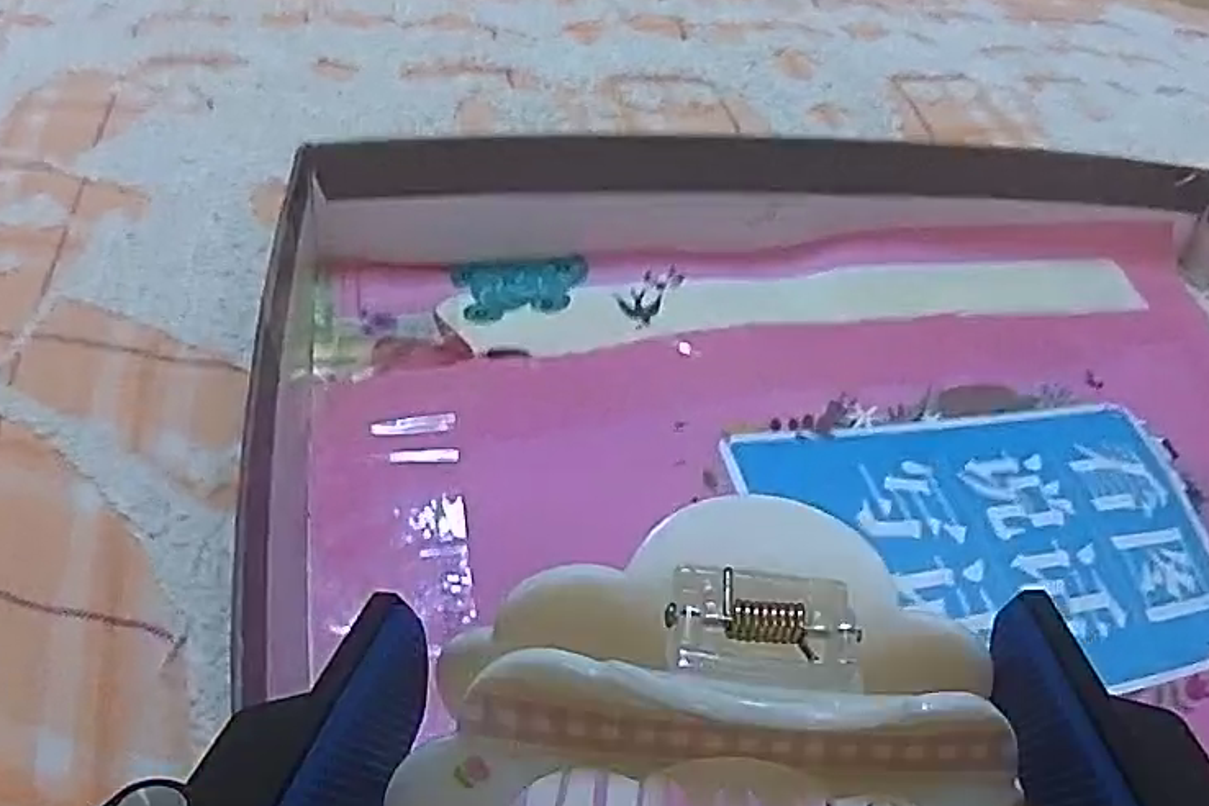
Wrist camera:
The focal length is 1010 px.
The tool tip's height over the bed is 5 centimeters.
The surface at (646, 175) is 2 centimeters above the bed.
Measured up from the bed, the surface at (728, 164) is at 3 centimeters.
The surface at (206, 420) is 0 centimeters above the bed.
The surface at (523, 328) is 0 centimeters above the bed.
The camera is 16 centimeters above the bed.
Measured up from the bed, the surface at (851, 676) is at 7 centimeters.
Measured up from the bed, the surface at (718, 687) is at 7 centimeters.
